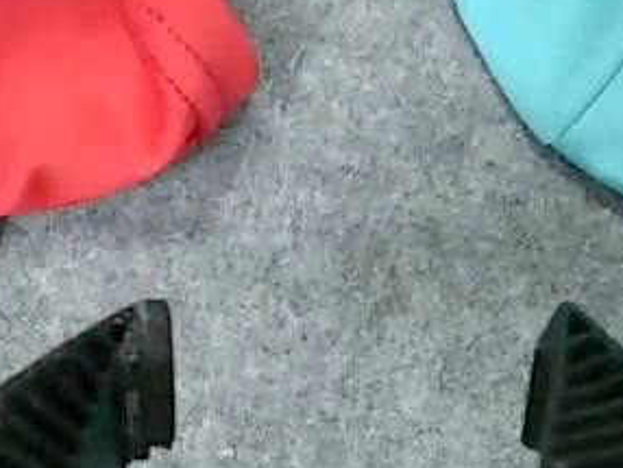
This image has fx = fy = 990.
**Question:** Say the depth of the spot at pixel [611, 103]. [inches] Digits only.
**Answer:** 8.7

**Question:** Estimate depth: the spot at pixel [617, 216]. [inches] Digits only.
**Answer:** 9.1

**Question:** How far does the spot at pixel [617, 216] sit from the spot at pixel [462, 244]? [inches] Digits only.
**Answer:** 1.4

